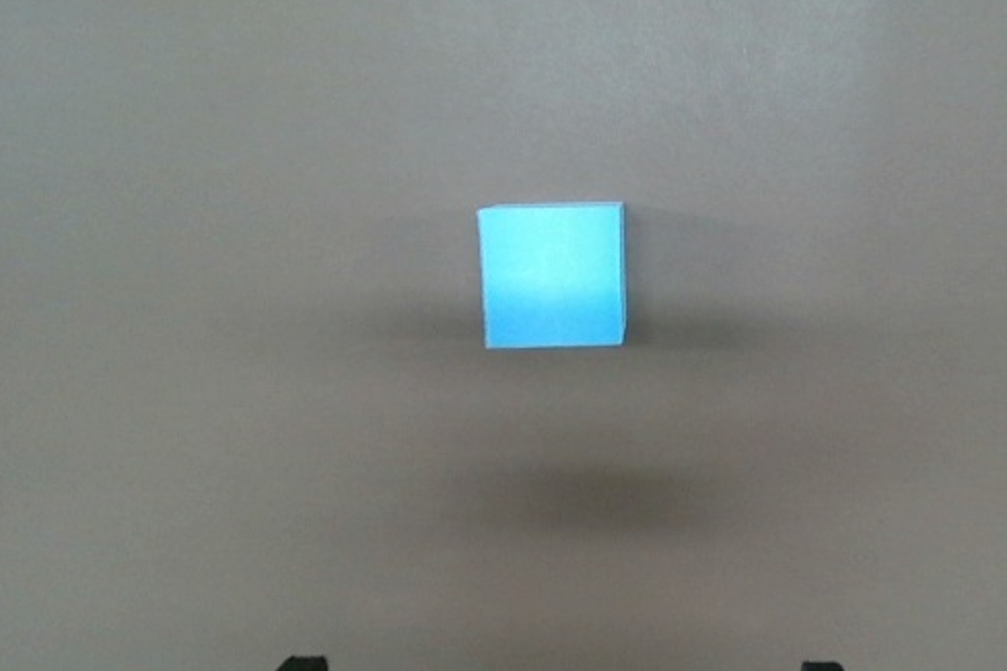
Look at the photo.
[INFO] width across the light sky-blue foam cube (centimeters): 6
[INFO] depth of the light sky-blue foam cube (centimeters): 34
